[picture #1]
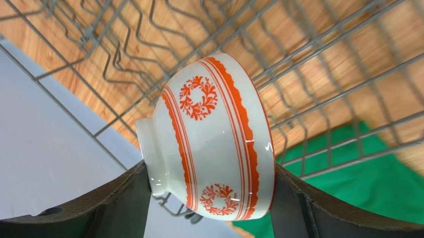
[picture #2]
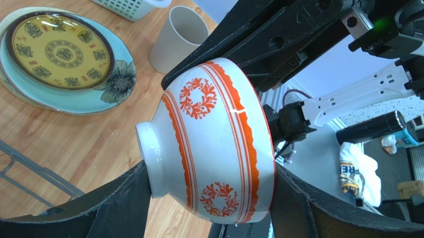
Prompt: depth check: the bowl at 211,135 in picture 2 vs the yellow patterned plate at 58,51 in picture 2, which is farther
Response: the yellow patterned plate

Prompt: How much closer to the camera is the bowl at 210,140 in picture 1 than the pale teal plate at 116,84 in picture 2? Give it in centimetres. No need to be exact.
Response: 32 cm

